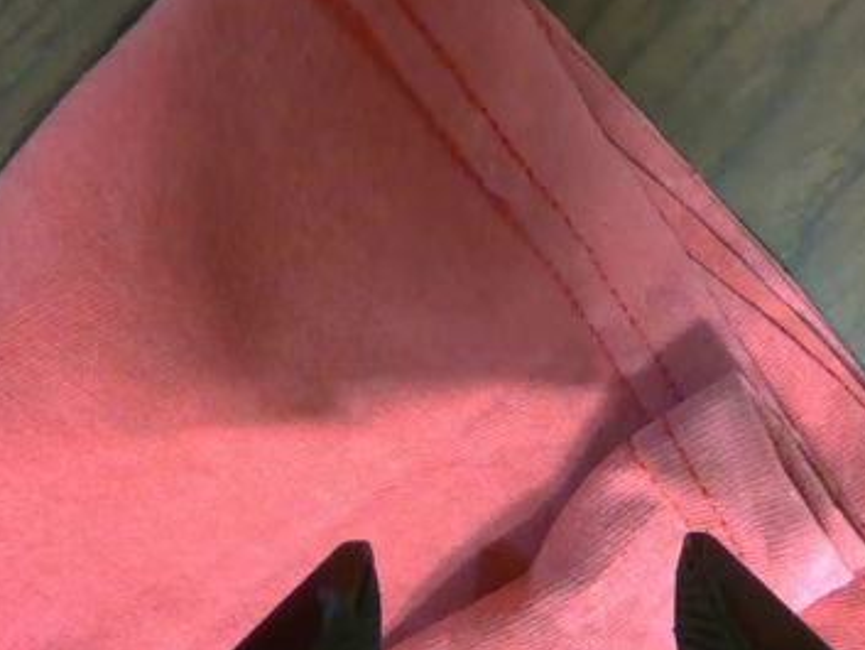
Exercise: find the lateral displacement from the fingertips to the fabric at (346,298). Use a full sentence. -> Centering the tool tip on the fabric at (346,298) calls for a sideways translation of 2.7 centimetres to the left.
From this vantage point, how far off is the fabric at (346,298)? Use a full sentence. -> From where the picture was taken, the fabric at (346,298) is about 12.2 centimetres away.
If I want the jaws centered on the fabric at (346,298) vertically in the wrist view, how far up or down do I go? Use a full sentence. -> The up/down offset of the fabric at (346,298) from the tool axis, in the gripper's frame, is 2.2 centimetres up.
